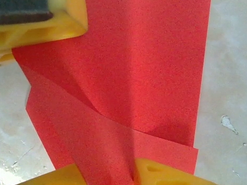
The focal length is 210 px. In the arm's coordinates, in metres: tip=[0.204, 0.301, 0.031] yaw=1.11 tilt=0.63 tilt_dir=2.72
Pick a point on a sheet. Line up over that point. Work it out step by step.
Sheet: pixel (158, 56)
Going straight down, the gripper lands at: (117, 161)
Gap right in the image ≈ 0.024 m
Gap up in the image ≈ 0.060 m
Image right, in the arm's axes = (cos(yaw), sin(yaw)) = (cos(1.11), sin(1.11)) = (0.445, 0.896)
Image up, in the arm's axes = (-sin(yaw), cos(yaw)) = (-0.896, 0.445)
Move = gap right × image right + gap up × image up = 0.024 × (0.445, 0.896) + 0.060 × (-0.896, 0.445) = (-0.043, 0.048) m
Target = tip + move = (0.204, 0.301) + (-0.043, 0.048) = (0.161, 0.349) m
Length of the move = √((-0.043)² + 0.048²) = 0.064 m
Lined up already (within 0.02 m)? 0.064 ≥ 0.02, so no
